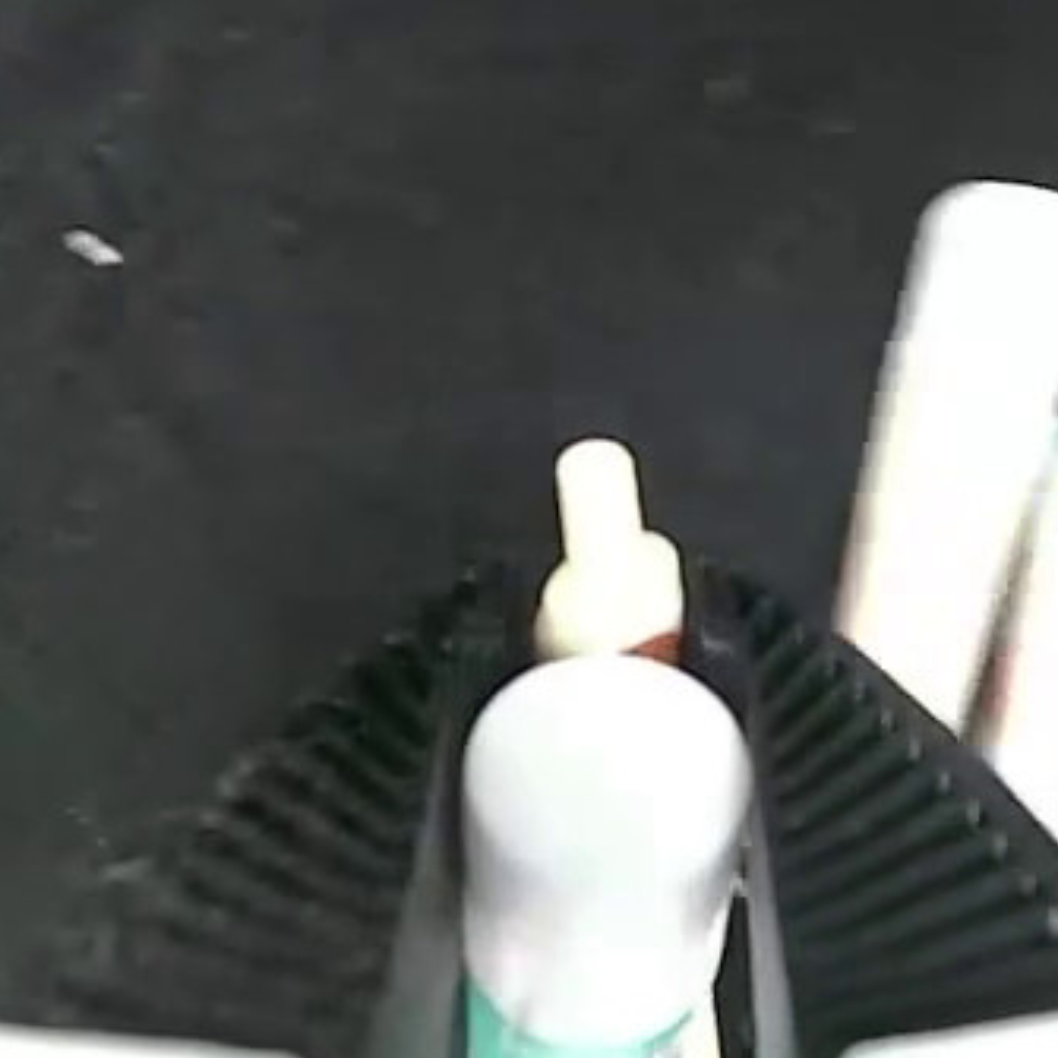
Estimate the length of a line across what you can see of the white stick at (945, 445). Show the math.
Real span ≈ 1.8 cm
Edge pixels: (869, 425), (1043, 472)
Span in pixels = √((1043 - 869)² + (472 - 425)²) = 180 px
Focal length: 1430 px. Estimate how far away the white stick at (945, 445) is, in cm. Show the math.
Depth = focal length · real span / span in pixels = 1430 · 1.8 / 180 = 14.3 cm
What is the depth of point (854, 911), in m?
0.094
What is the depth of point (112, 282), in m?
0.140
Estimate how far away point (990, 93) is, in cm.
13.1
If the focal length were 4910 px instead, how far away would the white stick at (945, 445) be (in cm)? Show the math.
Depth = focal length · real span / span in pixels = 4910 · 1.8 / 180 = 49.1 cm
